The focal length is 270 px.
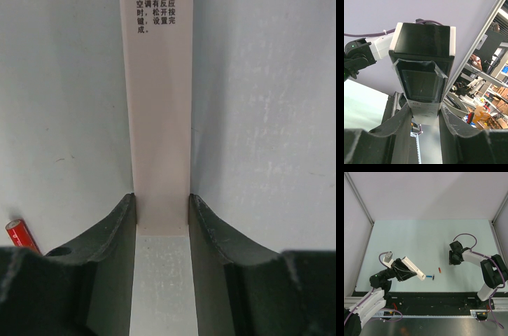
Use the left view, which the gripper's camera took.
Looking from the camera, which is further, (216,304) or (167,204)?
(167,204)

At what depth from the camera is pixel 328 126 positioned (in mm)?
126

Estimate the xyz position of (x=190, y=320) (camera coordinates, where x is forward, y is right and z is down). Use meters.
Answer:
(0.204, 0.017, 0.115)

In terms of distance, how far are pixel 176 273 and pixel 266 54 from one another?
0.462 ft

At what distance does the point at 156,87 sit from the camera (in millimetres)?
118

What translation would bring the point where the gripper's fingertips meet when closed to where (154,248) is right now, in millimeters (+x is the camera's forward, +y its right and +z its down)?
(25, -6, 34)

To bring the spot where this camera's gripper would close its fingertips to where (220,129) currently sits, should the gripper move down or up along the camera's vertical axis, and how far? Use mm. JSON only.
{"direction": "up", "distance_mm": 37}

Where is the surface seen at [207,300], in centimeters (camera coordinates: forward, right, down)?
(8.6, 1.3, 4.2)

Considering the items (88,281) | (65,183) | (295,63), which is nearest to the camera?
(88,281)

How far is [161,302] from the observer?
19.9 centimetres

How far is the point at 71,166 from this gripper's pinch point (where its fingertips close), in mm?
55

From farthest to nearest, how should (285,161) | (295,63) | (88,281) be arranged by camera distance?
(285,161) → (295,63) → (88,281)

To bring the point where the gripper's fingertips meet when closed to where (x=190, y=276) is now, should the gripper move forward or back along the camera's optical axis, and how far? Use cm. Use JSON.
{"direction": "forward", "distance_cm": 3.3}

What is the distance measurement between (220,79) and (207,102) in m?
0.012

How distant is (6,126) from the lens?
14.7 cm

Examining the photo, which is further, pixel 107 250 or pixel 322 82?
pixel 322 82

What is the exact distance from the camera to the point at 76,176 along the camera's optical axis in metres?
0.156

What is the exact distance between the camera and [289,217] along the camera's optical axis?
0.151 m

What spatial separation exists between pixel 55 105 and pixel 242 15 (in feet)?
0.317

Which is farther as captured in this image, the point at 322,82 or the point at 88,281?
the point at 322,82

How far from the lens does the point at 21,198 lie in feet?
0.557

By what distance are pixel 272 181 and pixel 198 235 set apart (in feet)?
0.194

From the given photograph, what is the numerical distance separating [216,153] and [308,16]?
0.224 ft

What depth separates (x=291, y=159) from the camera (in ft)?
0.445

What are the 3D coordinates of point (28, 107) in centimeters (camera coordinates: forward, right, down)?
(14.0, -7.2, -3.1)

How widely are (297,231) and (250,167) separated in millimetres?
50

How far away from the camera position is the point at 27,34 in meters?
0.124
